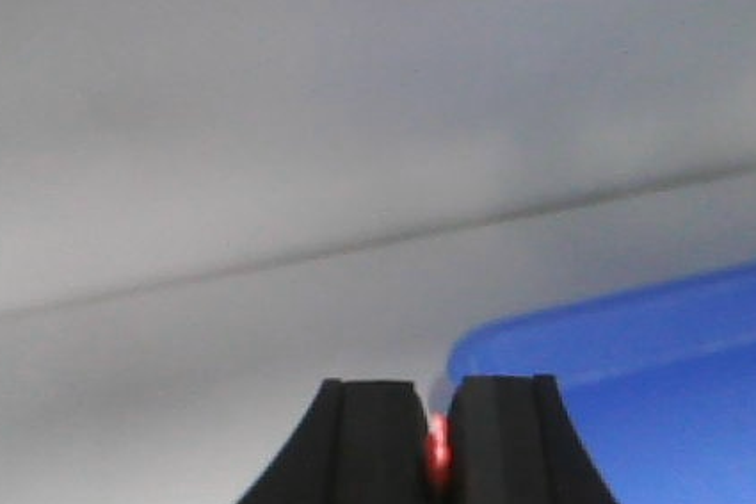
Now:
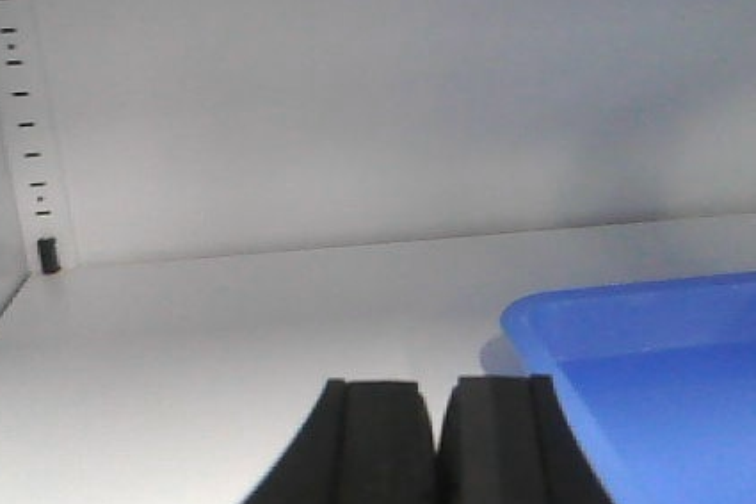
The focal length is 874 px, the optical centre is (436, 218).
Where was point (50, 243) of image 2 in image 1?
out of view
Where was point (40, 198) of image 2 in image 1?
out of view
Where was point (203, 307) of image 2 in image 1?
[116, 361]
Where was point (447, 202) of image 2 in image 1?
[380, 205]
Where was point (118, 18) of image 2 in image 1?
out of view
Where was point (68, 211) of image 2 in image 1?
out of view
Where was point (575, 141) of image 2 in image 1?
[512, 126]
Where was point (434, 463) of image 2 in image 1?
on the gripper
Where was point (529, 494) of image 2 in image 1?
on the gripper
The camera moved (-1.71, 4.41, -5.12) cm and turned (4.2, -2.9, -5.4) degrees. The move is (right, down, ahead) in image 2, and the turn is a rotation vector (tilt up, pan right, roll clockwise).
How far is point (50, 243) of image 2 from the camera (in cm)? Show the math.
Match in image 1: out of view, so can't triangulate
Depth by eye ~ 58.1 cm
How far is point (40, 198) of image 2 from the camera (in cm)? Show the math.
Match in image 1: out of view, so can't triangulate
Depth by eye ~ 57.3 cm
